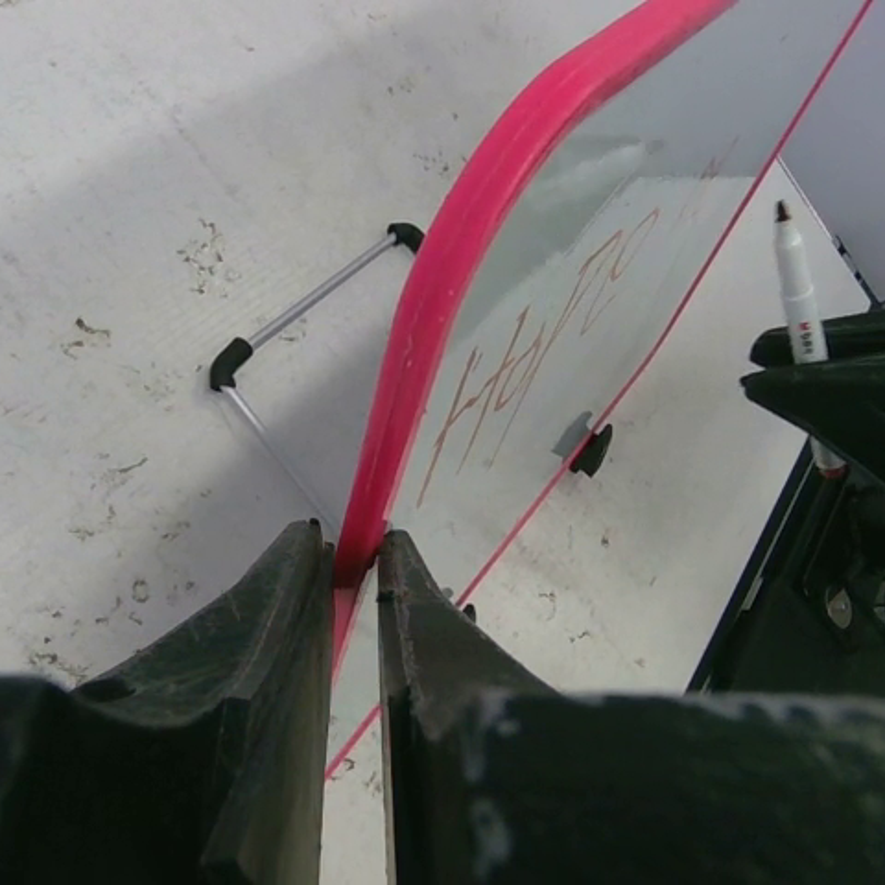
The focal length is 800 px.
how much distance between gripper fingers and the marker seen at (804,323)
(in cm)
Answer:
20.2
